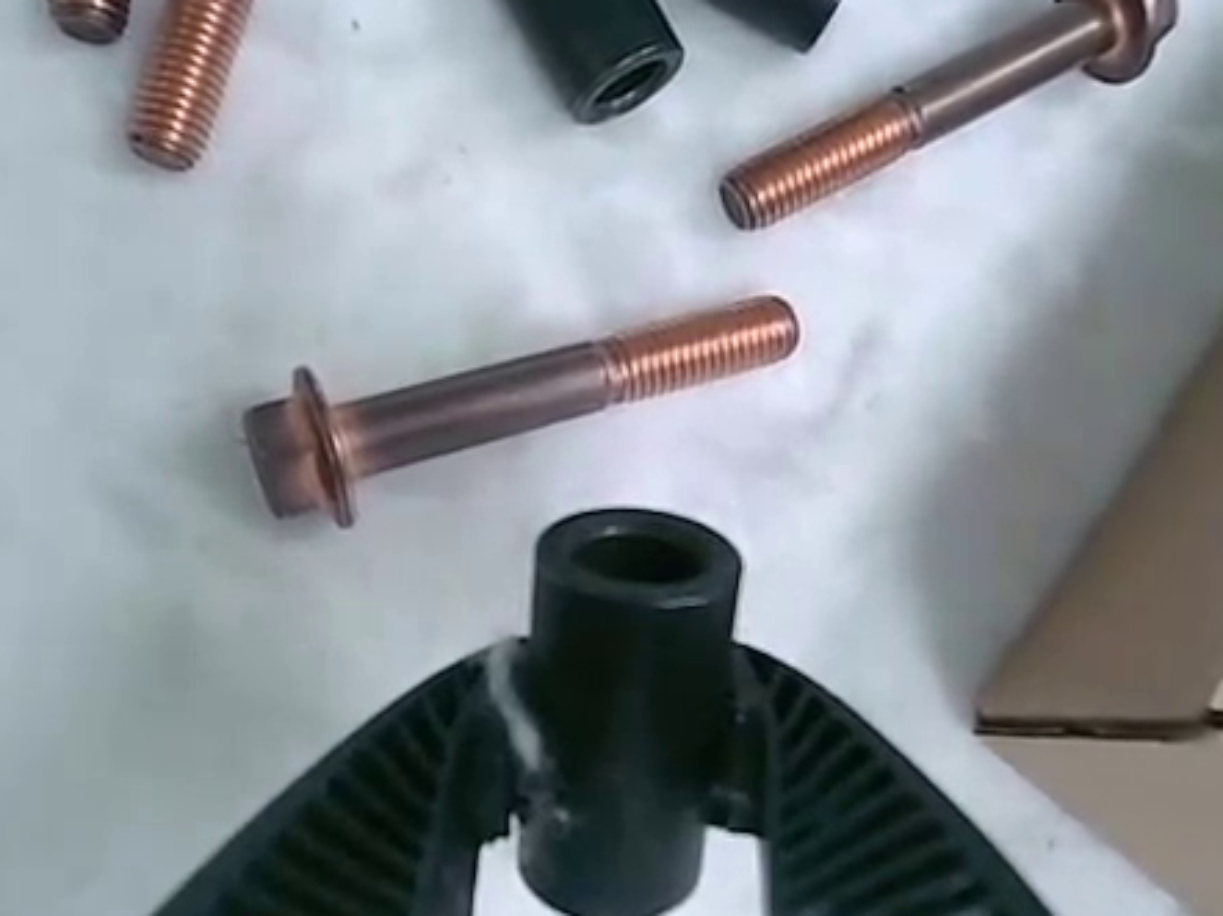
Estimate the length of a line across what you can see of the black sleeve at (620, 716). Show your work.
Actual span ≈ 2.3 cm
Opposite edges: (497, 712), (735, 721)
Span in the image = sqrt((735 - 497)^2 + (721 - 712)^2) = 238 px
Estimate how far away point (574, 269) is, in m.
0.177
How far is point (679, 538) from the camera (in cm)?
12.1
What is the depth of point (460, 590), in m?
0.166
